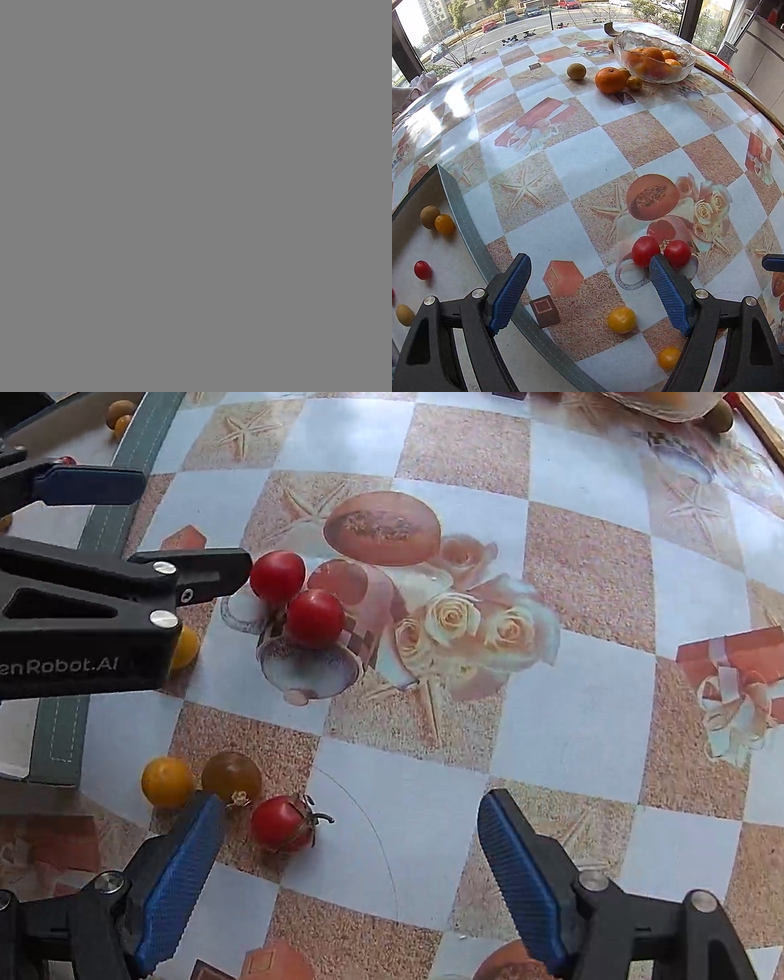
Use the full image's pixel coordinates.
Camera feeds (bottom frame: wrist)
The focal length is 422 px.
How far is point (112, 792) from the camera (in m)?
0.17
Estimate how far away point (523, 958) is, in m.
0.13
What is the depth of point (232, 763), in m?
0.15
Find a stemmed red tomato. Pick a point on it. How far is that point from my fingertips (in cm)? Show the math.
Where the fingertips would meet: pixel (352, 804), depth ≈ 12.9 cm
Stemmed red tomato: pixel (283, 823), depth ≈ 13.9 cm
Forward = object depth − fingertip depth = 13.9 − 12.9 = 1.0 cm
Right of the fingertips ≈ -2.4 cm
Down from the fingertips ≈ 1.0 cm
Total distance = √(forward² + right² + down²) = √(1.0² + (-2.4)² + 1.0²) = 2.8 cm
